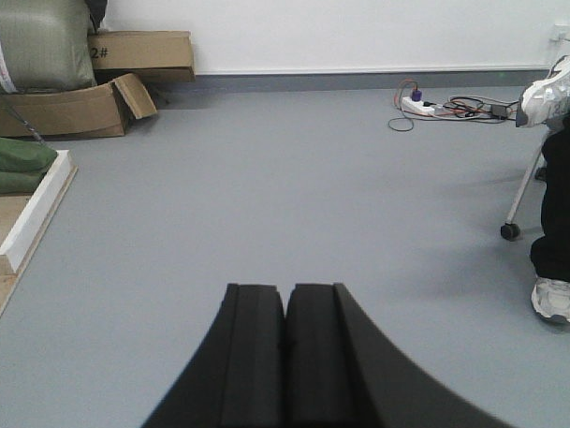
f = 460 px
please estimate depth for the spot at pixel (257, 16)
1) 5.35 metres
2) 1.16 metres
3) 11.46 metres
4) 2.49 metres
4
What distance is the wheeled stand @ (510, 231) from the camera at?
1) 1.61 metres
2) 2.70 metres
1
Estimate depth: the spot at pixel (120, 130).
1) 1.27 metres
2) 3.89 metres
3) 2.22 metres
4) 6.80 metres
3
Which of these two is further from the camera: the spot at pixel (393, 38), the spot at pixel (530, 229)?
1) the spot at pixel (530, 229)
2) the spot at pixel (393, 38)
2
